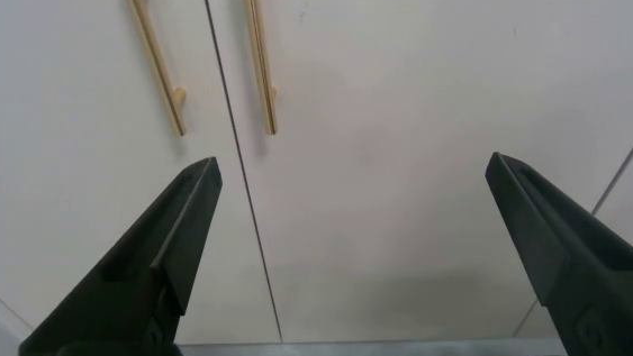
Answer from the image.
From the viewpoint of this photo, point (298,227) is 41.8 cm away.
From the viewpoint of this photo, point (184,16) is 26.3 cm away.
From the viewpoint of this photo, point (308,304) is 54.4 cm away.
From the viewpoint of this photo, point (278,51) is 28.0 cm away.
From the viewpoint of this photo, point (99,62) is 28.7 cm away.
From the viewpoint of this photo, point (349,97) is 30.6 cm away.
